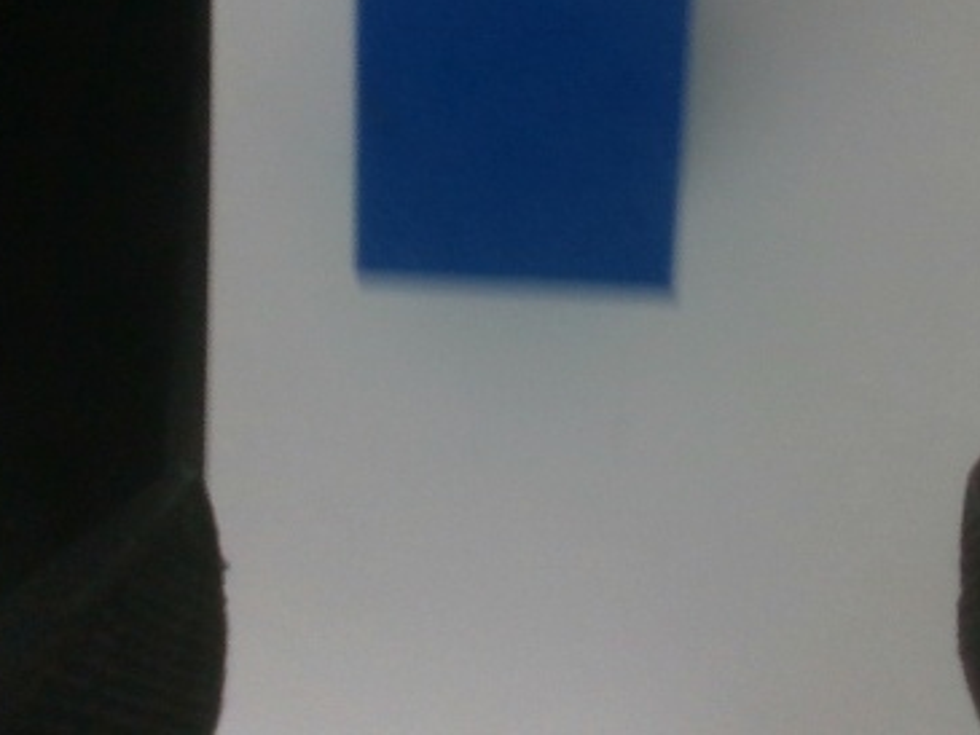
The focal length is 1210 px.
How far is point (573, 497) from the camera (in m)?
0.249
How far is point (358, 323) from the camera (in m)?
0.242
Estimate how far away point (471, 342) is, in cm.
24.3
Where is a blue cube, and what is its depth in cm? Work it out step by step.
Position in the image: (522, 46)
Edges: (358, 106), (680, 122)
Size in pixels = √((680 - 358)² + (122 - 106)²) = 322 px
True size ≈ 4.8 cm
Distance from the camera = focal length · true size / size in pixels = 1210 · 4.8 / 322 = 18.0 cm
